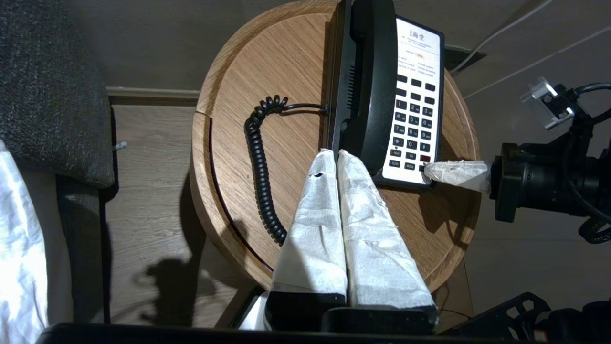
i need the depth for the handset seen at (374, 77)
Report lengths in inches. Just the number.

12.7

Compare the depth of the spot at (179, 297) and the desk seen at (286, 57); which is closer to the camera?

desk seen at (286, 57)

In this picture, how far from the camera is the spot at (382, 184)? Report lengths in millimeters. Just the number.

377

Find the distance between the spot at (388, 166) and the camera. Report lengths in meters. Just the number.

0.372

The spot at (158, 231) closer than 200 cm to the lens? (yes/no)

Yes.

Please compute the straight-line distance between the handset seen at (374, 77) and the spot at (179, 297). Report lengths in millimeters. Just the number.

814

